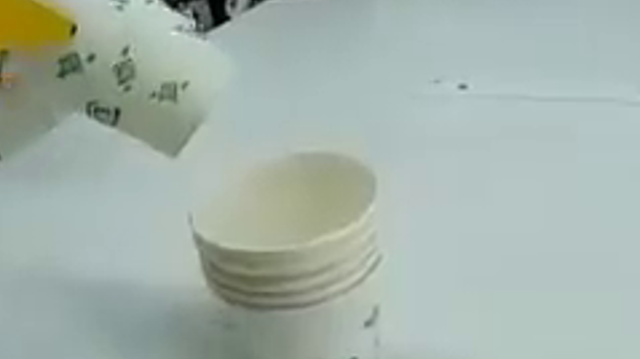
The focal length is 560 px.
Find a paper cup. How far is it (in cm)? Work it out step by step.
Location: (137, 68)
Endpoints: (83, 111), (159, 1)
Span in pixels = √((159 − 83)² + (111 − 1)²) = 134 px
Real span ≈ 5.5 cm
Depth = focal length × real span / span in pixels = 560 × 5.5 / 134 = 23.0 cm
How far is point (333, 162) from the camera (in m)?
0.233
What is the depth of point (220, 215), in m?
0.226
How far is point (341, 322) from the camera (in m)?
0.204
